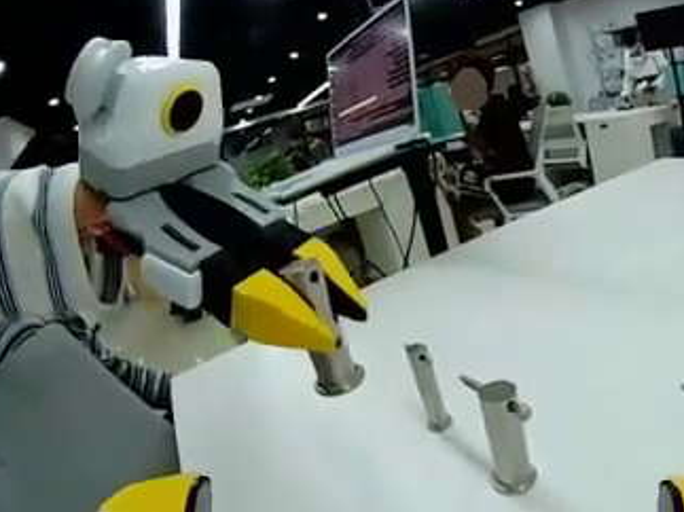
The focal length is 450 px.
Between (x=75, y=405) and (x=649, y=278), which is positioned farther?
(x=649, y=278)

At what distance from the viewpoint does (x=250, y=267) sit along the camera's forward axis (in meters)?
0.200

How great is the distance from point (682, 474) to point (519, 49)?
20.729 ft

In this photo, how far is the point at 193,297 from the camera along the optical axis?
0.194 metres

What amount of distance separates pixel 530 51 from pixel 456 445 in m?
6.204

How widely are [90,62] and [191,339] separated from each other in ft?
10.732

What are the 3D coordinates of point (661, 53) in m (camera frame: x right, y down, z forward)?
(2.896, -2.013, 3.139)

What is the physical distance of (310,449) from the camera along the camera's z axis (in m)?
0.311

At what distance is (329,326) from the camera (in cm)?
19.4

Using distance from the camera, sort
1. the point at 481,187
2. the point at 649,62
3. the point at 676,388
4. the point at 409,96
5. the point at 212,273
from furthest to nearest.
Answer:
the point at 649,62
the point at 481,187
the point at 409,96
the point at 676,388
the point at 212,273

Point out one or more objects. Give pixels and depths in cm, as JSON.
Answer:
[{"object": "upright metal pin", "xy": [329, 360], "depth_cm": 20.1}]

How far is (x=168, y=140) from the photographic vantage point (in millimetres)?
209

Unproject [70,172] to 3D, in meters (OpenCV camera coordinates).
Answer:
(-0.166, -0.052, 0.234)

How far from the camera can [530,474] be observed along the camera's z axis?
0.207m

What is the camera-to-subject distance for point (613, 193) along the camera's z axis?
0.723m

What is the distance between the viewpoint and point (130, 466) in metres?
0.338

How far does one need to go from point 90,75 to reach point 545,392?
339mm

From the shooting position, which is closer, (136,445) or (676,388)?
(676,388)
